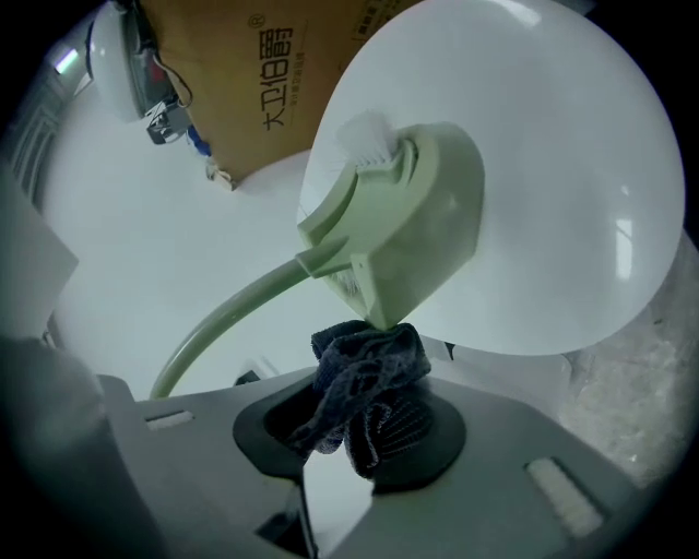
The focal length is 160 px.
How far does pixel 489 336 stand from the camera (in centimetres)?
15.9

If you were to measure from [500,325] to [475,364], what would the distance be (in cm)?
66.4

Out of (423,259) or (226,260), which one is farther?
(226,260)

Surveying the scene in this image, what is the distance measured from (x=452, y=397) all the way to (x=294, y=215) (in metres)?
0.754

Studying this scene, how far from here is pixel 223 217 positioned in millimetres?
552

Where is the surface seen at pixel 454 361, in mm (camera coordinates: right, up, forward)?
(480, -357, 642)

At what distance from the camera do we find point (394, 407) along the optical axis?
0.217 feet

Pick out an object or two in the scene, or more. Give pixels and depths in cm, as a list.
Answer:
- cloth [366,371]: 7.2 cm
- toilet brush [404,207]: 7.3 cm

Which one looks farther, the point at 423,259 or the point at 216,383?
the point at 216,383

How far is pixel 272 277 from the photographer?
90 millimetres

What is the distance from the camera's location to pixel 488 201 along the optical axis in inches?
3.65

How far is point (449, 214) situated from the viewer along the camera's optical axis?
8.1 cm

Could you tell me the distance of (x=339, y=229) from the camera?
0.116 meters

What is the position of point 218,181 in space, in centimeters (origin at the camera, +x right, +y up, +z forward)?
(-54.1, 42.4, 50.6)

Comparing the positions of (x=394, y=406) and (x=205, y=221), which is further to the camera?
(x=205, y=221)

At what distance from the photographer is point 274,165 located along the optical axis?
610 mm

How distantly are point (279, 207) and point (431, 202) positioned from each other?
2.368ft

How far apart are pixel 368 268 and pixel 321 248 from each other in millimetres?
43
